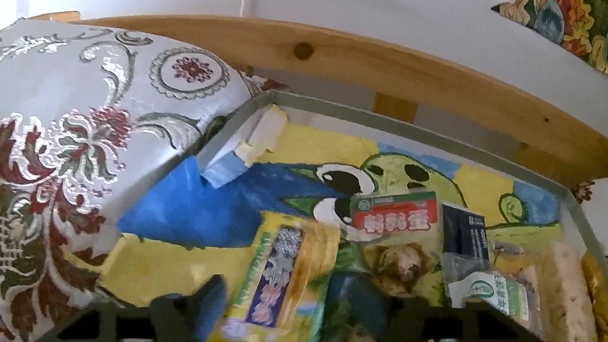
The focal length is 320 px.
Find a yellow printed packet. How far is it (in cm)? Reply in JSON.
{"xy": [273, 314], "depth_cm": 16.1}
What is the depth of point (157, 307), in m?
0.089
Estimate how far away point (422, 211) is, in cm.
21.2
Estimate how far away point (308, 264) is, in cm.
18.6
